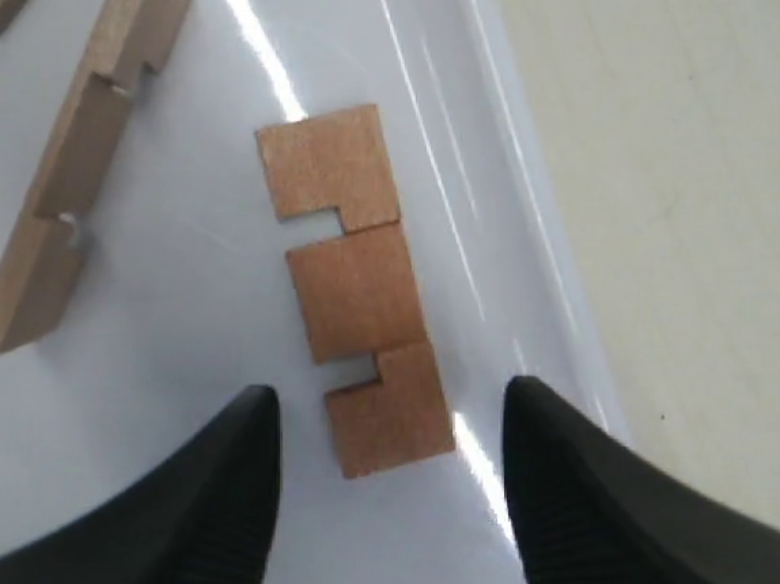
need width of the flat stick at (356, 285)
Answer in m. 0.024
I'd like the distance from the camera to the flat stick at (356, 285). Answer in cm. 14.1
